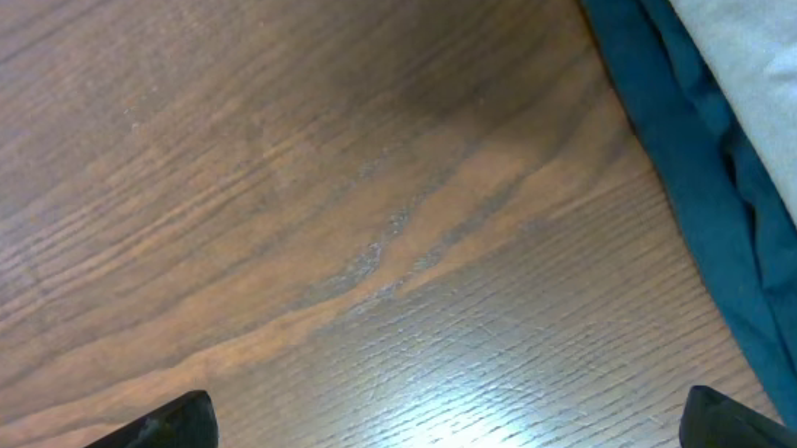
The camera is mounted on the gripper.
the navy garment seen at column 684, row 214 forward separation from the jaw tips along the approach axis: 11.6 centimeters.
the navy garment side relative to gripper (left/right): Right.
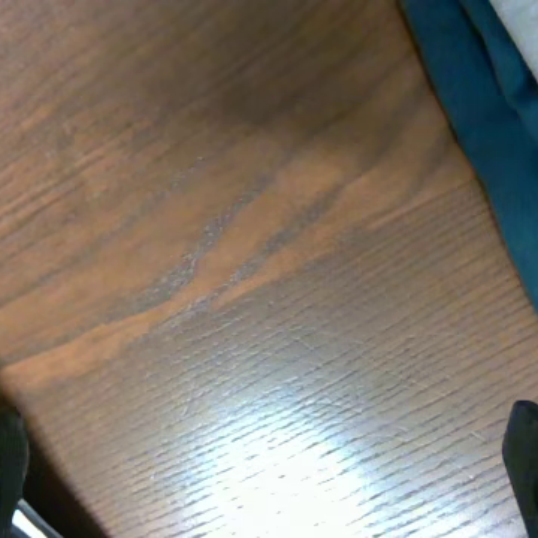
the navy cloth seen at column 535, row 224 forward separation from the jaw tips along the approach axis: 11.4 centimeters.
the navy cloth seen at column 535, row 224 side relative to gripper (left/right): Right.
